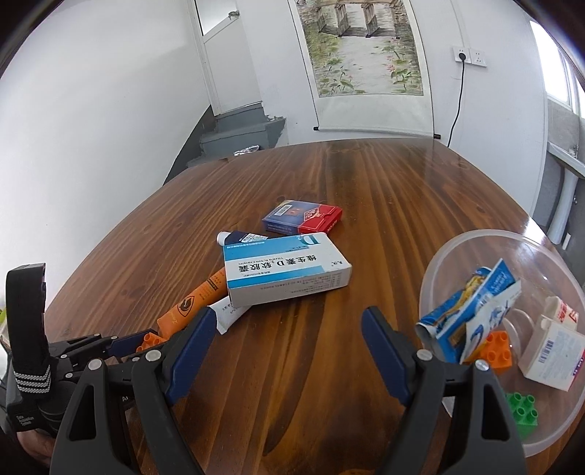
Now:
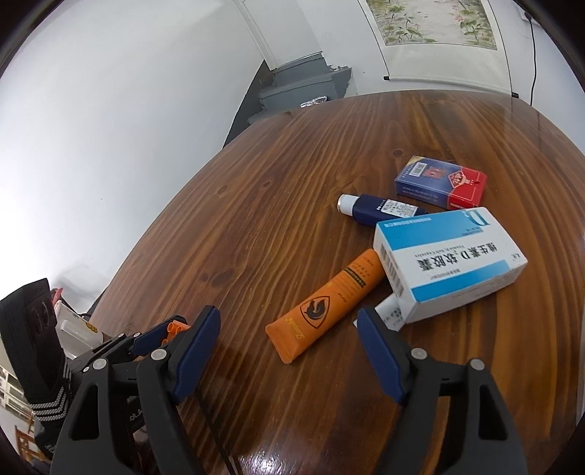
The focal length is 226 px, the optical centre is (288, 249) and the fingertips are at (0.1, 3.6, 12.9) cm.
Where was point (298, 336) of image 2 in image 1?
[173, 322]
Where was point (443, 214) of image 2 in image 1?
[277, 239]
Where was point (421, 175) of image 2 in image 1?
[283, 214]
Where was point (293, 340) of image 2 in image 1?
[170, 325]
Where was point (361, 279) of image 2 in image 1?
[214, 285]
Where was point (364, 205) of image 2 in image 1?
[232, 238]
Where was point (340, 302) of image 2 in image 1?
[200, 300]
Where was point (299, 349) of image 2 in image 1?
[173, 331]
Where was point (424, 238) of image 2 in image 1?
[253, 253]
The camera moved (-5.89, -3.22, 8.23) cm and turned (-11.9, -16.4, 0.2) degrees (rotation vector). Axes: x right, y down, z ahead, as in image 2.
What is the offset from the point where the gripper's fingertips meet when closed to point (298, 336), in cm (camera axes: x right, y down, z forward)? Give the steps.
In image 1: (173, 322)
Lens distortion: too large to triangulate
Estimated depth: about 14.8 cm
Right of the camera: about 0.7 cm
Down from the camera: about 6.0 cm
Offset = (right, down, depth) - fingertips = (0.7, 6.0, 14.8) - (0.1, 3.6, 12.9) = (0.6, 2.4, 1.9) cm
Between the fingers? no
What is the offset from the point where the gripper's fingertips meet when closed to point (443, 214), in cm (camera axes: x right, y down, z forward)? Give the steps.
In image 1: (277, 239)
Lens distortion: too large to triangulate
Estimated depth: about 13.4 cm
Right of the camera: about 11.3 cm
Down from the camera: about -2.6 cm
Offset = (right, down, depth) - fingertips = (11.3, -2.6, 13.4) - (0.1, 3.6, 12.9) = (11.2, -6.2, 0.5) cm
Between the fingers? no
